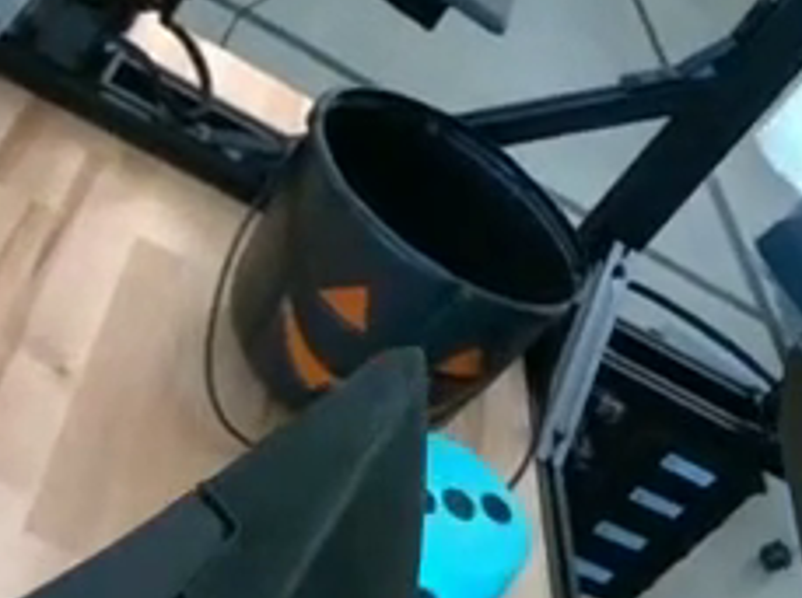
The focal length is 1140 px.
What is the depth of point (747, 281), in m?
3.683
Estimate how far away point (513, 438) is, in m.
0.708
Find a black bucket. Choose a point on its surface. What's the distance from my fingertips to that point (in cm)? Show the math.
Where the fingertips would meet: at (619, 390), depth ~ 11.0 cm
Black bucket: at (471, 292), depth ~ 53.2 cm
Ahead = object depth - fingertip depth = 53.2 - 11.0 = 42.2 cm
Right of the fingertips ~ -3.0 cm
Down from the fingertips ~ 2.7 cm
Distance = sqrt(ahead**2 + right**2 + down**2) = sqrt(42.2**2 + (-3.0)**2 + 2.7**2) = 42.4 cm
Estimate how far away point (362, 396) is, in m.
0.093
